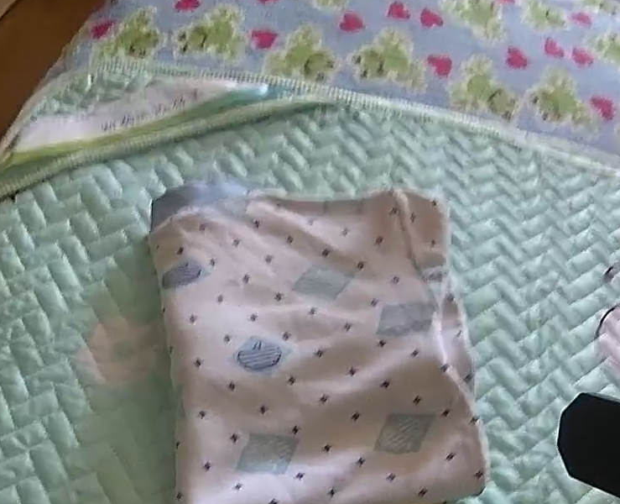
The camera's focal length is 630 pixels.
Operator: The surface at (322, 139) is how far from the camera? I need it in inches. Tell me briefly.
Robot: The depth of the surface at (322, 139) is 19.7 in.
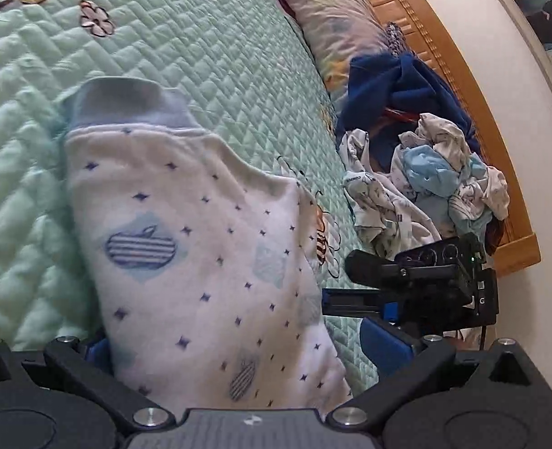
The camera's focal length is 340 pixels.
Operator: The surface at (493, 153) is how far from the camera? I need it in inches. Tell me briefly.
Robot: The depth of the surface at (493, 153) is 42.9 in.
